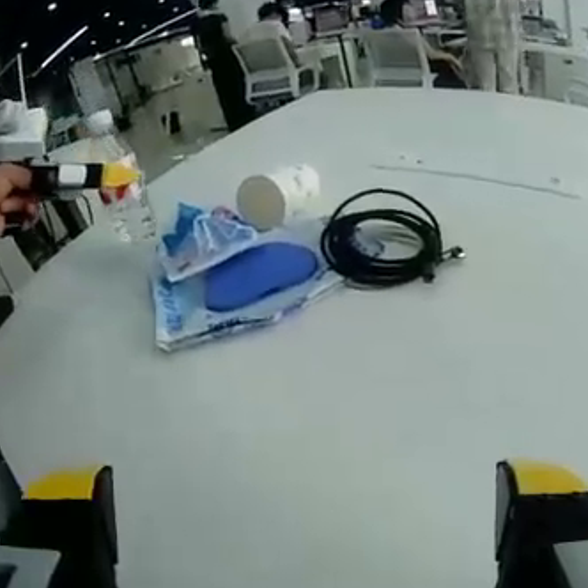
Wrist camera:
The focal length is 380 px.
Find the distance between the toppled cup at (x=277, y=195) and the camera. In inches, please. A rough figure will do. Digits only.
=> 15
how far away is the blue pack at (x=236, y=280) from the toppled cup at (x=277, y=195)
In inches, please. A rough figure will do. Digits only.
=> 4
What's the span of the toppled cup at (x=277, y=195) along its longest direction in inches? A rough figure will do. Digits only.
=> 4
Tell me the distance from the camera to the blue pack at (x=236, y=280). In inches, please. A rough figure will do. Digits only.
=> 13
